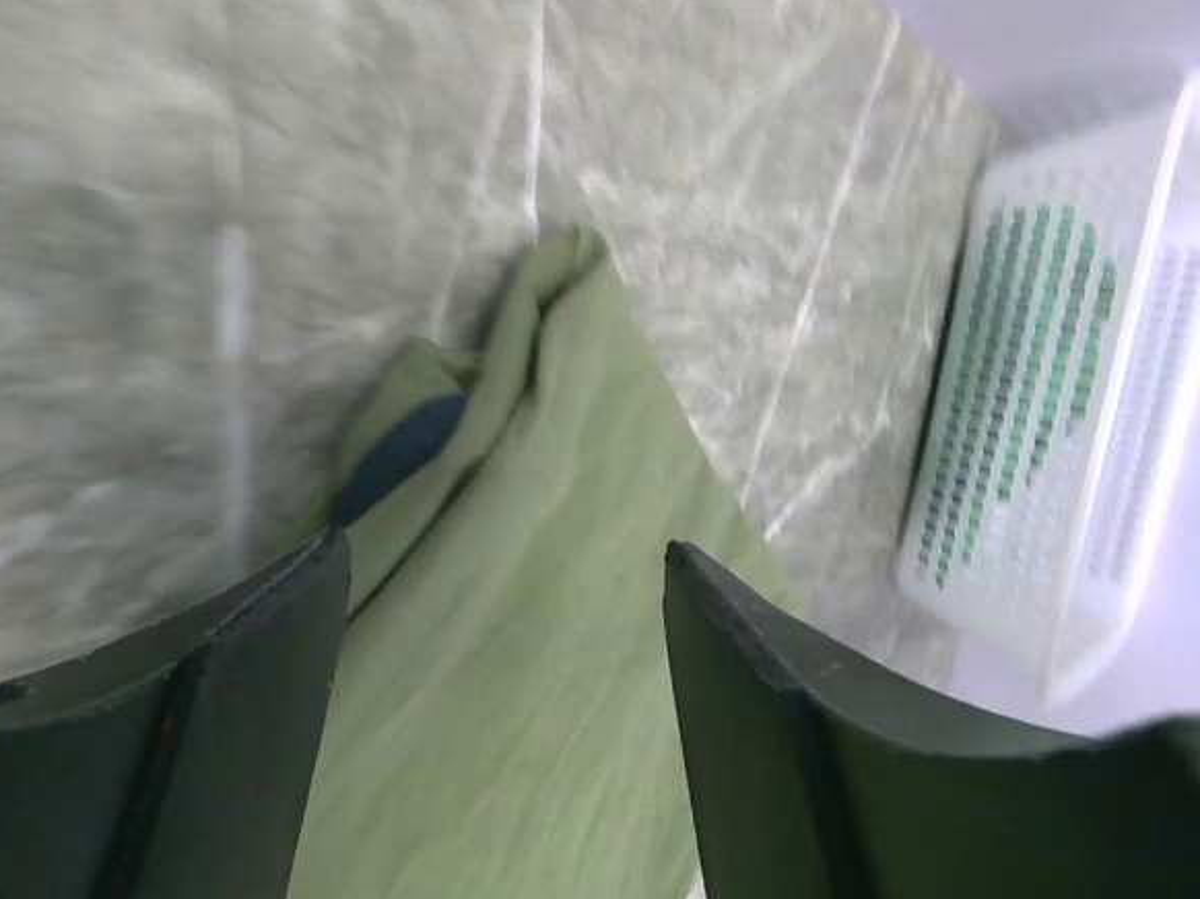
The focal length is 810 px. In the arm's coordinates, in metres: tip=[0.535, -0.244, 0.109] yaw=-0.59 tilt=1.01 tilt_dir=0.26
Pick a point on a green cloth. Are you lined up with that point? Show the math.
Green cloth: at (502, 784)
Spot straight below the gripper: (271, 479)
Gap right in the picture ~ 0.066 m
Gap up in the picture ~ -0.111 m
Picture right, in the arm's axes = (cos(yaw), sin(yaw)) = (cos(-0.59), sin(-0.59)) = (0.831, -0.556)
Picture up, in the arm's axes = (-sin(yaw), cos(yaw)) = (0.556, 0.831)
Move = gap right * picture right + gap up * picture up = 0.066 * (0.831, -0.556) + (-0.111) * (0.556, 0.831) = (-0.007, -0.129) m
Goal = tip + move = (0.535, -0.244) + (-0.007, -0.129) = (0.528, -0.373) m
Length of the move = sqrt((-0.007)**2 + (-0.129)**2) = 0.129 m
Lined up (within 0.02 m)? 0.129 >= 0.02, so no
